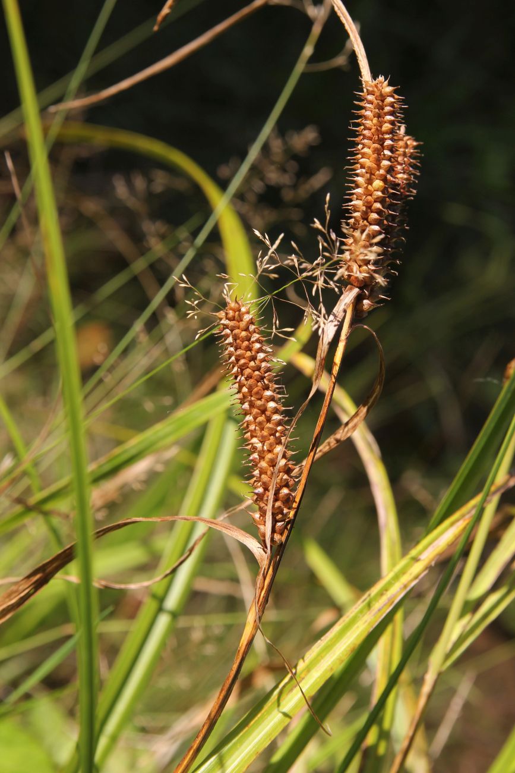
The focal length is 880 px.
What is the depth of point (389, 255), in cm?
13.2
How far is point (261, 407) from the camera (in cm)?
13.0
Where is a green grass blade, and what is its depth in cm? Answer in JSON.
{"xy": [167, 592], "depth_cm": 19.3}
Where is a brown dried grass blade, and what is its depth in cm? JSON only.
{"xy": [360, 409], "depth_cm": 15.0}
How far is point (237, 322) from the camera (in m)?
0.129
